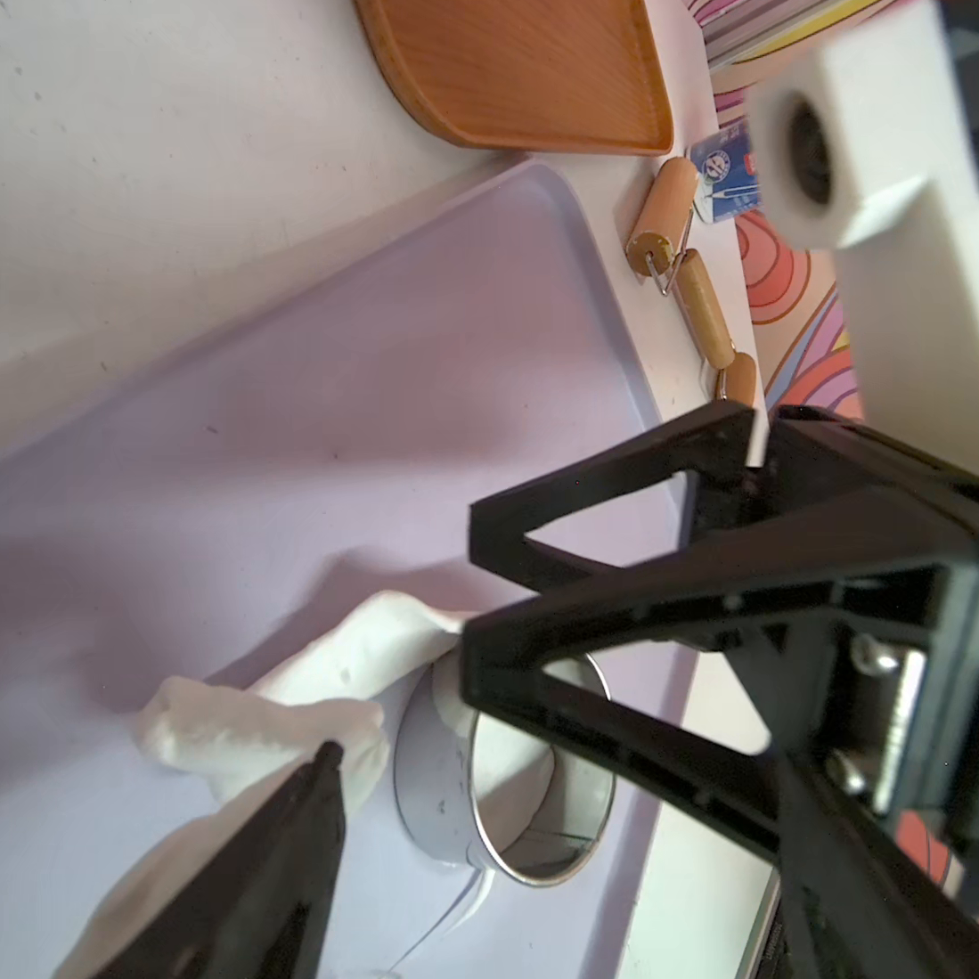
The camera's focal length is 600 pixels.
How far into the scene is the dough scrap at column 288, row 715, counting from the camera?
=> 13.1cm
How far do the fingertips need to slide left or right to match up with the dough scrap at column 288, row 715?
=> left 5.8cm
